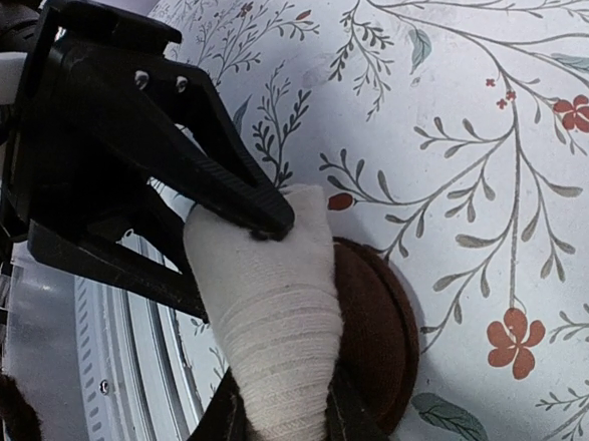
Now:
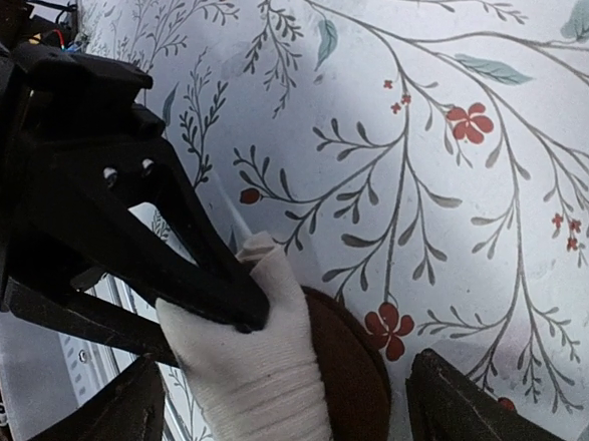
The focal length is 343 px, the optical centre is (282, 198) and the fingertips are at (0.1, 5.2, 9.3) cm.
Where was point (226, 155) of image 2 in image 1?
[310, 161]
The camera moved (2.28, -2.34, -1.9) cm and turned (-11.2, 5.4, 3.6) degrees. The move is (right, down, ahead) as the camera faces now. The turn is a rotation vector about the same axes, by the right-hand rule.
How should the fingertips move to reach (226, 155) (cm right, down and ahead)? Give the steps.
Match in image 1: (310, 161)
Lens distortion: small
Without the rotation = (310, 161) rotated by (11.2, -5.4, -3.6) degrees = (273, 90)
Shift in y = 90 - 155 = -65 px
Pixels from centre = 90 - 198 = -108 px
Depth = (focal length · move down - pixels from centre · move ahead) / shift = (343 · (-2.34) - (-108) · (-1.9)) / (-65) = (-802.62 - 205.2) / (-65) = -1007.82 / (-65) = 15.5 cm
Right of the camera = (x - centre x) · depth / focal length = (226 - 282) · 15.5 / 343 = -2.5 cm
Down from the camera = (y - centre y) · depth / focal length = (155 - 198) · 15.5 / 343 = -1.9 cm
From the fingertips = (right, down, depth) - fingertips = (-2.5, -1.9, 15.5) - (0.1, 5.2, 9.3) = (-2.6, -7.1, 6.2) cm
Between the fingers? no
